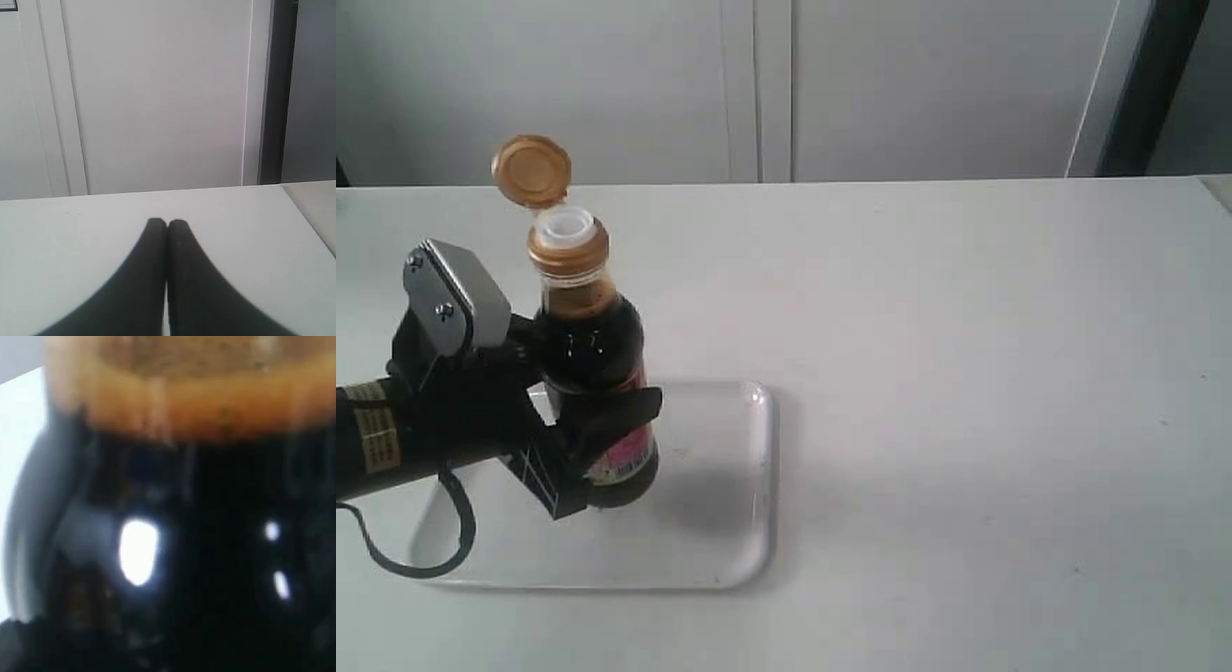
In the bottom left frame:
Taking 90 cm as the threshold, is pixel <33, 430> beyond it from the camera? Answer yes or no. No.
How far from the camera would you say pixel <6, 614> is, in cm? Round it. Around 29 cm.
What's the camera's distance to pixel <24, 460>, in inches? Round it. Around 17 in.
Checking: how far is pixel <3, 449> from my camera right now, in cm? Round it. Around 45 cm.
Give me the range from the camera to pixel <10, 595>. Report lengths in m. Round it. Around 0.30 m.
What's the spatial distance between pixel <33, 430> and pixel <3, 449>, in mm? Around 41 mm.
